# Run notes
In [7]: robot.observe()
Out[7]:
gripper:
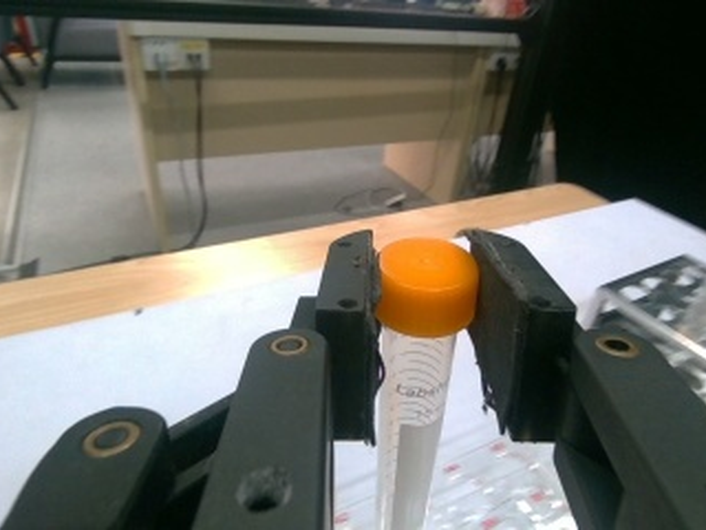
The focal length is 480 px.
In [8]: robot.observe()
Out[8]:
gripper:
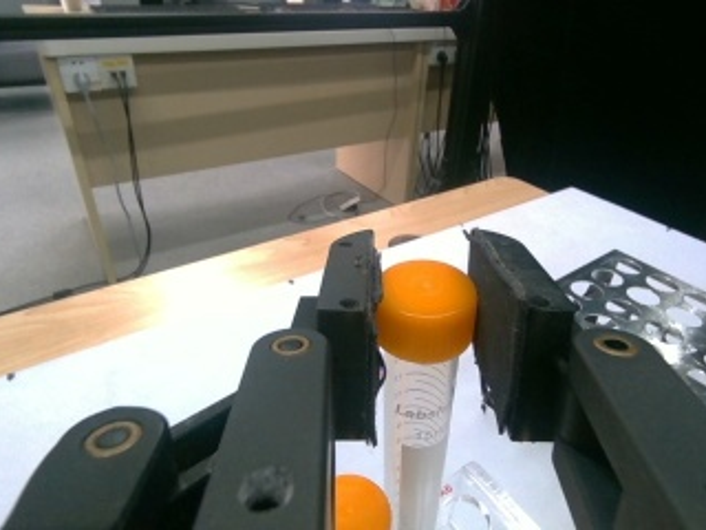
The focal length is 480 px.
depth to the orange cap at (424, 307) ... 0.1 m
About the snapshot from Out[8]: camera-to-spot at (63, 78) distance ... 1.2 m
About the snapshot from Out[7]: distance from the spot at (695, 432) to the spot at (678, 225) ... 0.6 m
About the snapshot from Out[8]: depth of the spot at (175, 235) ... 1.8 m
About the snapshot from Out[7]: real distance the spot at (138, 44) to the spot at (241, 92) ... 0.3 m
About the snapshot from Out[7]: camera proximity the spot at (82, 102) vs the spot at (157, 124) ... The spot at (157, 124)
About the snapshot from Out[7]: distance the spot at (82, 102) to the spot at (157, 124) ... 2.1 m
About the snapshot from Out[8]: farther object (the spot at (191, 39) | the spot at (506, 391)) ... The spot at (191, 39)
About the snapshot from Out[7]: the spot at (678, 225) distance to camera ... 0.6 m
